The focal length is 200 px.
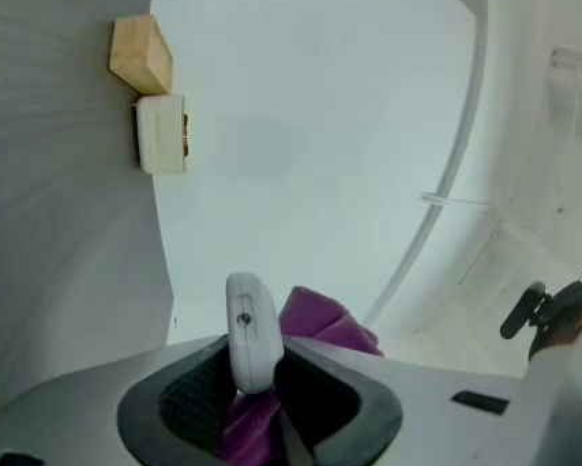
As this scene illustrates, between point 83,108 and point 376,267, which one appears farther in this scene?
point 376,267

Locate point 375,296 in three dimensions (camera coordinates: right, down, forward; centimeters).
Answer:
(61.0, 44.4, 142.1)

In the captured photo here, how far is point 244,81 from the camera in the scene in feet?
1.751

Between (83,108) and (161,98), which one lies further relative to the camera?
(161,98)

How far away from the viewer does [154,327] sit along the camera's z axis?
56.0 cm

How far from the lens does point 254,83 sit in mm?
547

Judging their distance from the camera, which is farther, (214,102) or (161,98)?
(214,102)

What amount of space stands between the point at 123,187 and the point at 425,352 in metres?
2.725

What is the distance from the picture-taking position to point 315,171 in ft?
2.527

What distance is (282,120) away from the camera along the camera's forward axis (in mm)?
636

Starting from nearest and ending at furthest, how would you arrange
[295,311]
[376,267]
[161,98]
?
[295,311], [161,98], [376,267]

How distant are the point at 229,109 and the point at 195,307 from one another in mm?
924

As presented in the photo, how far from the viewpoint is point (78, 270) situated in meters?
0.209

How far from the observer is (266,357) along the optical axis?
0.256 ft

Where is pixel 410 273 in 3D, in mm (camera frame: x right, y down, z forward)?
(798, 258, 1297)

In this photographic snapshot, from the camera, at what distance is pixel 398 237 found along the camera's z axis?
3.757ft

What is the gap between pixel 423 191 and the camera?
3.338 ft

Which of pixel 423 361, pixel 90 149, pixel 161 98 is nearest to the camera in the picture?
pixel 90 149

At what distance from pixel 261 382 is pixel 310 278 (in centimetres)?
103.2

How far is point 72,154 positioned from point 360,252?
3.817 ft

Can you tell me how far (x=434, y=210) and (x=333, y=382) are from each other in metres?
1.334

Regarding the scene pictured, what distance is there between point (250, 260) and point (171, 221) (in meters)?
0.381

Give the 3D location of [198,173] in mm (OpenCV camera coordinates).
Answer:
(-308, -205, 634)
